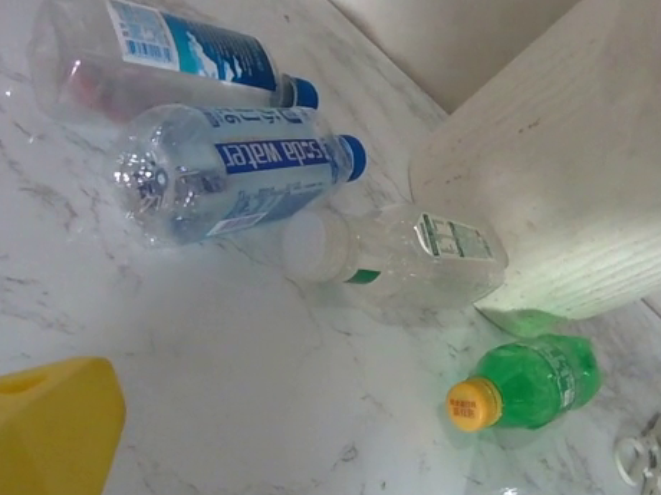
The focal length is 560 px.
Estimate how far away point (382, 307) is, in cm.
37.9
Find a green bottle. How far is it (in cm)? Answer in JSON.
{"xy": [529, 382], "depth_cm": 36.4}
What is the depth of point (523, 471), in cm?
40.1
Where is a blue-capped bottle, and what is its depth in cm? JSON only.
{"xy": [200, 174], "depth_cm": 24.6}
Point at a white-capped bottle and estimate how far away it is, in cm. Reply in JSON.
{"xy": [404, 254], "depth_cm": 34.1}
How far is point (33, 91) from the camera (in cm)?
26.6
